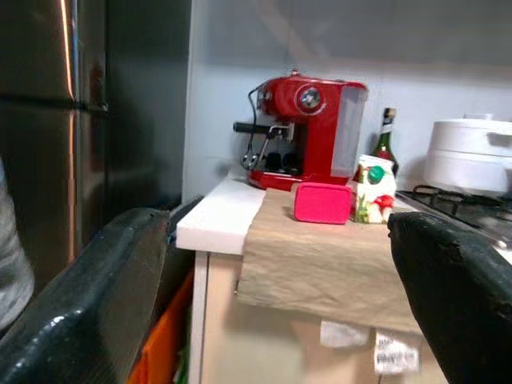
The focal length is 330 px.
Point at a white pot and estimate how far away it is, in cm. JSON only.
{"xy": [470, 150], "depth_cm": 73.0}
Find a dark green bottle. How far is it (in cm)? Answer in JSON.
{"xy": [382, 150], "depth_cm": 87.0}
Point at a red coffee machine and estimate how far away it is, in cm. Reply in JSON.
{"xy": [317, 112], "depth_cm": 74.6}
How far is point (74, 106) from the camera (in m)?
0.432
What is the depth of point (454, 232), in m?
0.077
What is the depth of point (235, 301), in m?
0.474
